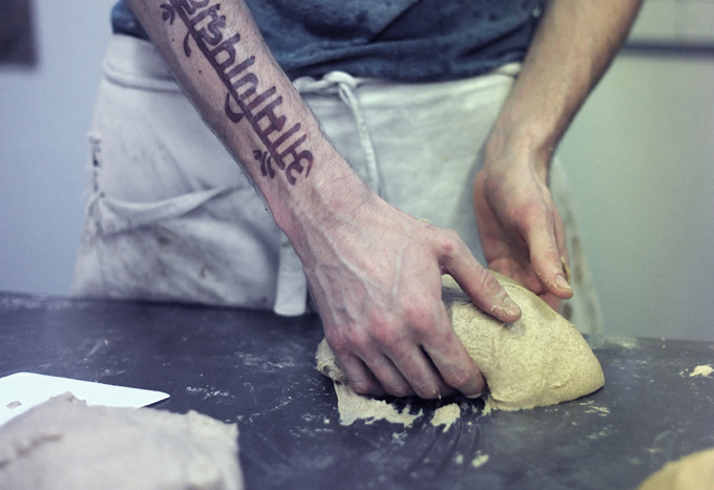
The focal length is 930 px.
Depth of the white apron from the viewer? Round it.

76 centimeters.

